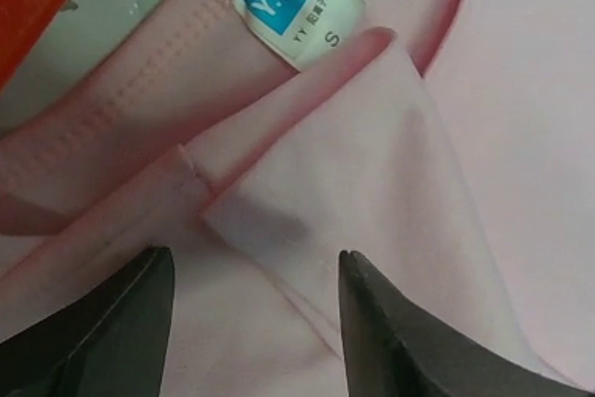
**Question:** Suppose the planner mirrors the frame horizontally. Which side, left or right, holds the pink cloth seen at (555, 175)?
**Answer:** left

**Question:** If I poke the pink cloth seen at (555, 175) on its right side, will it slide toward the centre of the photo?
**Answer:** yes

